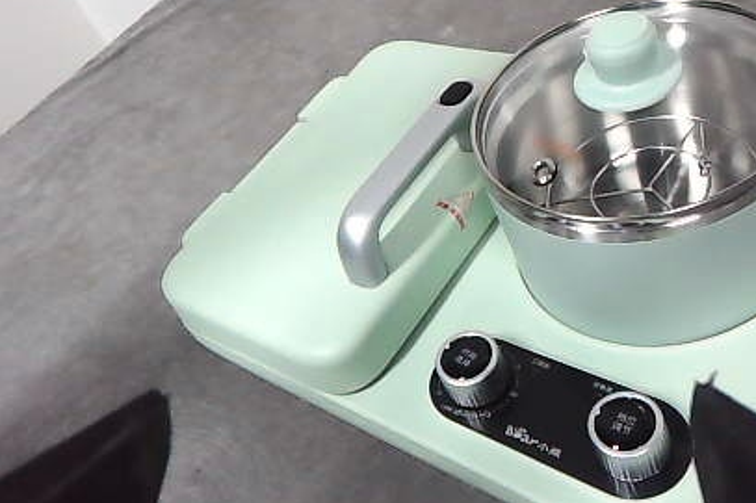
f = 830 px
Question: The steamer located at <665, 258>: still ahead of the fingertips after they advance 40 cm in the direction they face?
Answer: No.

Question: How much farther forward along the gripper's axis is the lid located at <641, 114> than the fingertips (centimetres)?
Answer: That'd be 26.5 cm.

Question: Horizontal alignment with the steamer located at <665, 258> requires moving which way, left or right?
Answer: Right, I think.

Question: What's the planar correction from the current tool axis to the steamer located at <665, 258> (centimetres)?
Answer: It's 10.0 cm right and 7.4 cm down.

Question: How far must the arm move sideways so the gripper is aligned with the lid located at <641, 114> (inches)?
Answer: Just about 3.8 in right.

